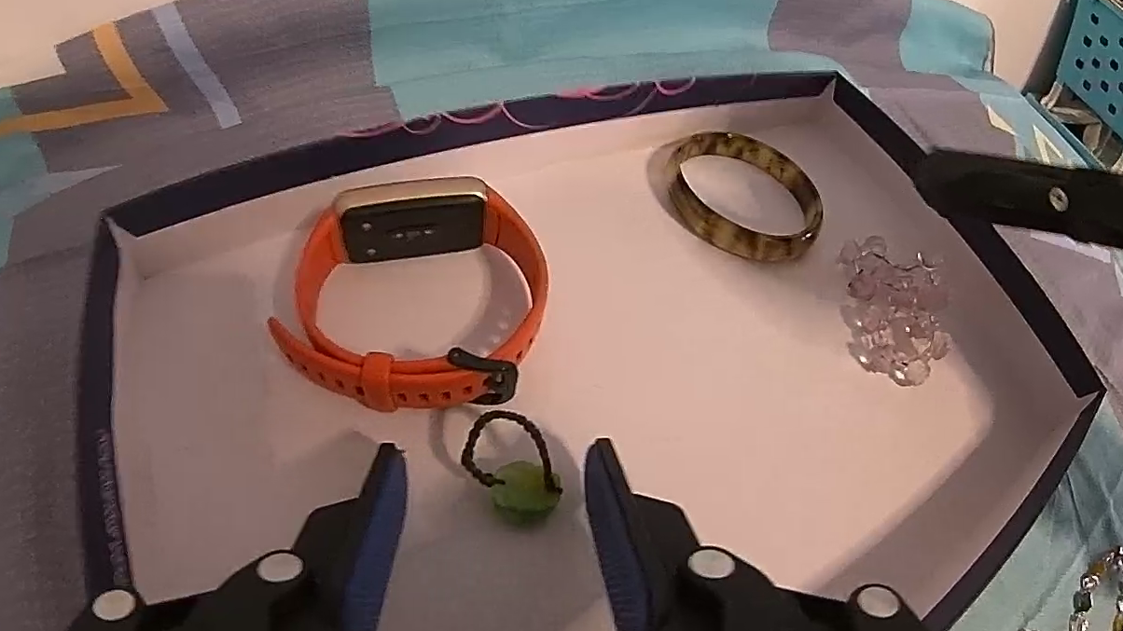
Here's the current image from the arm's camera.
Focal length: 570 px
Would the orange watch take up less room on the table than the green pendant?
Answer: no
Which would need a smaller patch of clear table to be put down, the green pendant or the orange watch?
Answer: the green pendant
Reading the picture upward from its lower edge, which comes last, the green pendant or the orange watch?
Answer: the orange watch
